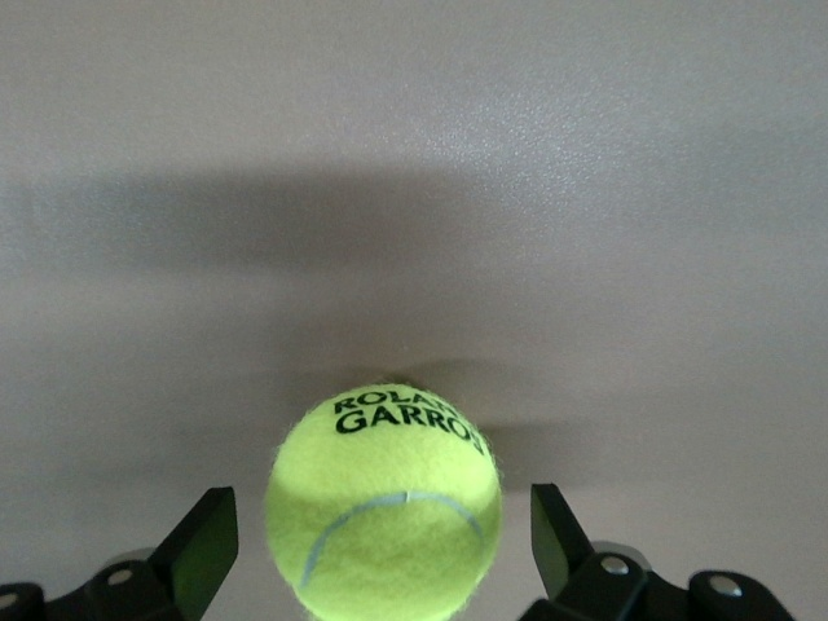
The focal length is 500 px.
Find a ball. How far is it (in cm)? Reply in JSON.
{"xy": [383, 503], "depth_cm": 12.2}
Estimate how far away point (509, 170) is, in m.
0.155
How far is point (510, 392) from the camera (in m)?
0.173
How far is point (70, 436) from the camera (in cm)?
17.7
